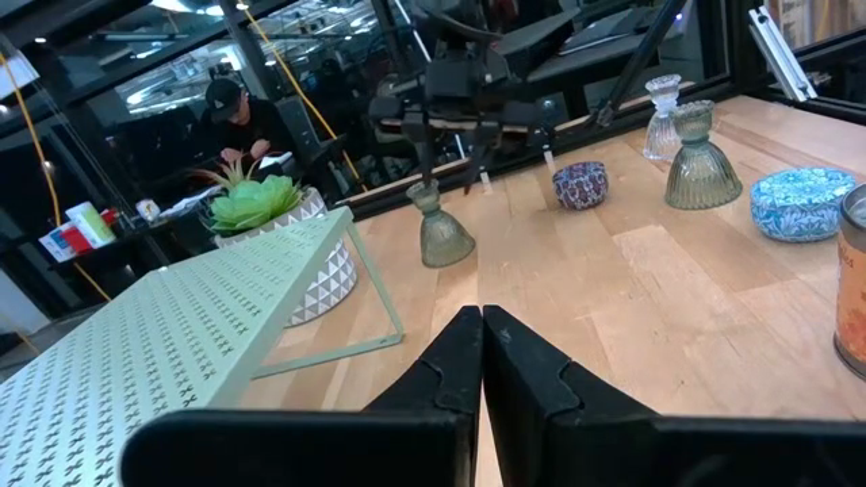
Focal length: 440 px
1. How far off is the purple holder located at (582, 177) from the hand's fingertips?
Roughly 43.9 cm.
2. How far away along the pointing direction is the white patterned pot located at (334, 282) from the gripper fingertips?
Roughly 39.0 cm.
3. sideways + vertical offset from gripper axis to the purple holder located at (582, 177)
Right 15.7 cm and down 4.1 cm.
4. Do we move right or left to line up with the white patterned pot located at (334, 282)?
Left.
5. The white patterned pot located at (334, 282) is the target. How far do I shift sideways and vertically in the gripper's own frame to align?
Left 13.6 cm and down 16.5 cm.
